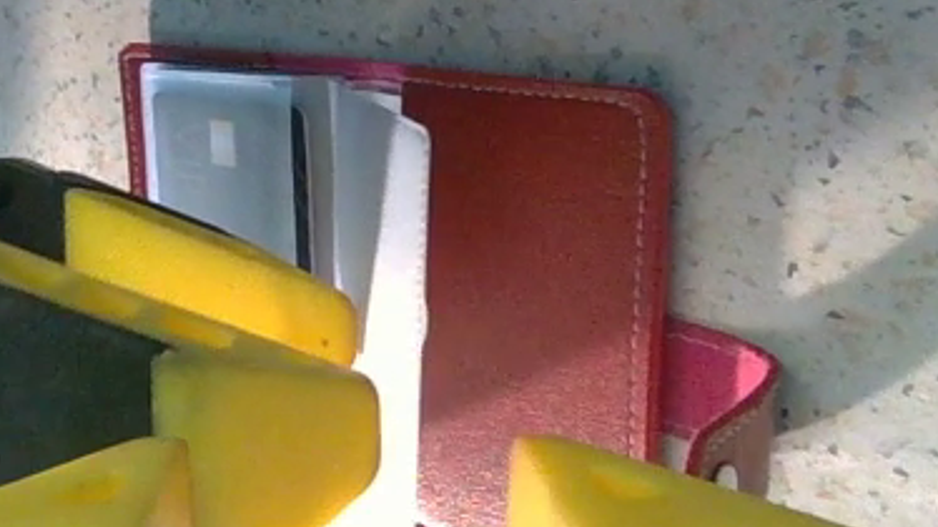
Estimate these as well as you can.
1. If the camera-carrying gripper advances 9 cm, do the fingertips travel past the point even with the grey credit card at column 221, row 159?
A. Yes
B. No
B. No
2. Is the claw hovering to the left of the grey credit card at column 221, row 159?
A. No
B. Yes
A. No
